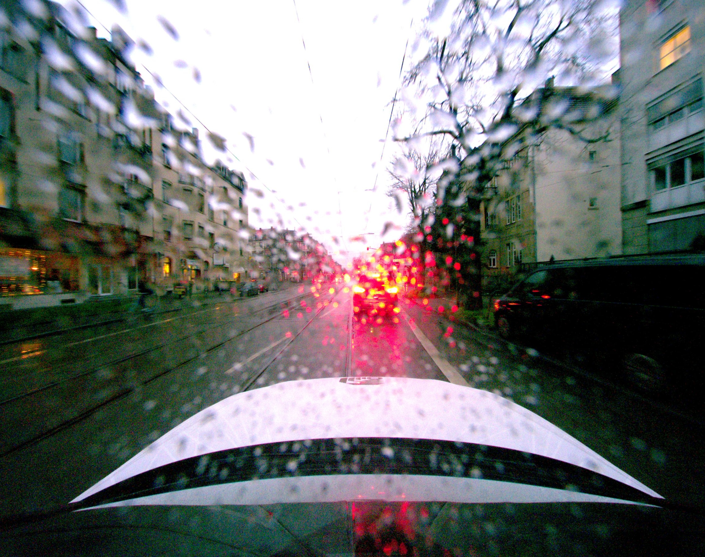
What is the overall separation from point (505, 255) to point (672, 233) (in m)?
13.4

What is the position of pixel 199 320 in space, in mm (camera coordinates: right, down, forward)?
(-6190, 1671, 10346)

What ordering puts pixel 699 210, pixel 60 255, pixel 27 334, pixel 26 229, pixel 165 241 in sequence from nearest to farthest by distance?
1. pixel 27 334
2. pixel 699 210
3. pixel 26 229
4. pixel 60 255
5. pixel 165 241

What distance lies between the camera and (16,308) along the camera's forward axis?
44.0 ft

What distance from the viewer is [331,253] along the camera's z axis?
52575 mm

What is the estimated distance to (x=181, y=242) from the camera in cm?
2622

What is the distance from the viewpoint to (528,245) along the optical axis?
22.1 meters

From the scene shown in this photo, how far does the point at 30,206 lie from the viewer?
1406cm

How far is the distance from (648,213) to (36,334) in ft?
83.5

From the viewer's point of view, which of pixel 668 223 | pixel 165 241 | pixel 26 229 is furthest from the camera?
pixel 165 241

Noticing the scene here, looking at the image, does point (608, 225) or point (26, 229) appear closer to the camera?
point (26, 229)

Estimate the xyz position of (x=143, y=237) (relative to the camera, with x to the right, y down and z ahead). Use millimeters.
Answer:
(-17654, -3192, 21732)

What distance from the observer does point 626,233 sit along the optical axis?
46.5 feet

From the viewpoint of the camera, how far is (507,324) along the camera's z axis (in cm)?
666

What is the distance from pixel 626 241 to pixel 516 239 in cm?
963

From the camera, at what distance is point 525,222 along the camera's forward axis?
882 inches

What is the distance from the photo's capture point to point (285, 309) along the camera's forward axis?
42.0 feet

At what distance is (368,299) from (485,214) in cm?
2128

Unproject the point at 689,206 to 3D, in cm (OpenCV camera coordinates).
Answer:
(1449, -303, 1150)

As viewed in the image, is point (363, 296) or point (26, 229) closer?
point (363, 296)

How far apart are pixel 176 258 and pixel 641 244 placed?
34451 mm

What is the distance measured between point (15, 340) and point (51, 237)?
1138 centimetres
